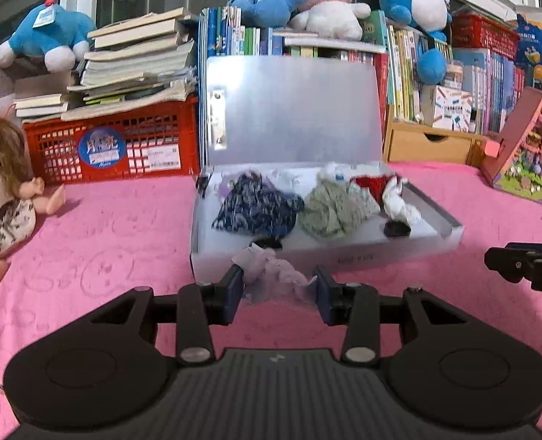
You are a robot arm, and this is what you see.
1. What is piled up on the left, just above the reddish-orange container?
a stack of books or papers
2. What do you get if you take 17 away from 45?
Taking 17 away from 45 leaves 28.
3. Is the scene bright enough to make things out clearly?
Yes, the scene is brightly and fairly evenly lit, so most things are easy to make out.
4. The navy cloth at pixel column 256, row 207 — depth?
About 11.7 inches.
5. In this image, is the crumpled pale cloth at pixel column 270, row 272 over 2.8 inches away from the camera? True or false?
True
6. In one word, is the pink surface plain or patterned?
patterned
